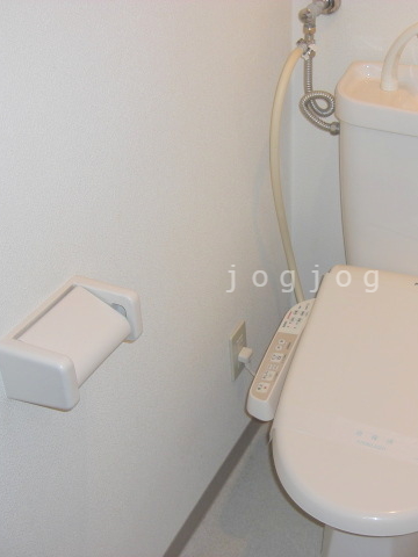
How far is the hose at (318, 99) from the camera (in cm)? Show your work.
Endpoints: (310, 51), (325, 131)
Physical span ≈ 16.5 cm
Span in pixels = √((325 - 310)² + (131 - 51)²) = 81 px
Focal length ≈ 820 px
Depth = focal length · physical span / span in pixels = 820 · 16.5 / 81 = 167.0 cm
